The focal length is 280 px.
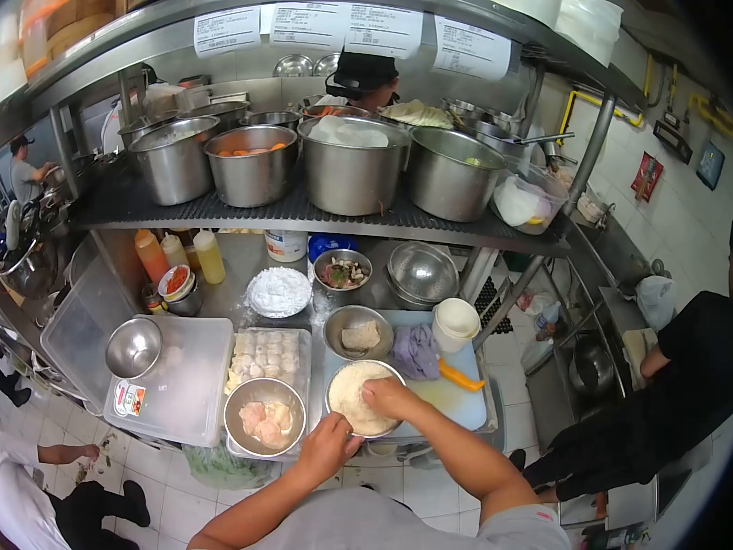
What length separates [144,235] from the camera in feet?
1.928

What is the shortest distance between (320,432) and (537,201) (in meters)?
0.492

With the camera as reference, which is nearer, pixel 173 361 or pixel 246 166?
pixel 246 166

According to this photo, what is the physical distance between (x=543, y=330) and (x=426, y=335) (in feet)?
5.287

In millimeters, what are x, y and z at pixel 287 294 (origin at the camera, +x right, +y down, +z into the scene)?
(-210, 53, 731)

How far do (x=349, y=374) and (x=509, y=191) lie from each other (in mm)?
430

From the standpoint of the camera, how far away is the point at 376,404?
1.450ft

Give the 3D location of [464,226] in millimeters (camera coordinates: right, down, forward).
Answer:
(149, -72, 404)

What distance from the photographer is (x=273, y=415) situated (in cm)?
48.4

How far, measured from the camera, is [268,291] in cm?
73.8

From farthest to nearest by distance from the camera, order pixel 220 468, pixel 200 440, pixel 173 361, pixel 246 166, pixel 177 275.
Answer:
pixel 220 468 > pixel 177 275 > pixel 173 361 > pixel 200 440 > pixel 246 166

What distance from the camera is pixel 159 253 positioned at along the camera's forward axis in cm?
64.8

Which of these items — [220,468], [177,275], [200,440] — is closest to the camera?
[200,440]

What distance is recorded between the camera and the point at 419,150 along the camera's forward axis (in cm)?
37.6

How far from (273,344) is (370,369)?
0.234m

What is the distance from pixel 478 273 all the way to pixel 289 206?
2.111 feet

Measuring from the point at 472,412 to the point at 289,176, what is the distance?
0.630 m

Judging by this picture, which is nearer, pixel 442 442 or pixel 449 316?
pixel 442 442

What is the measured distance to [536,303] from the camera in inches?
75.84

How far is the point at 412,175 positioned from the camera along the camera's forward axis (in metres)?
0.405

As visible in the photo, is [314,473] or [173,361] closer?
[314,473]

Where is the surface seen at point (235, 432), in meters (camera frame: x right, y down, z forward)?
(-0.240, 0.297, 0.427)

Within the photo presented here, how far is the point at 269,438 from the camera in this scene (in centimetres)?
44.6
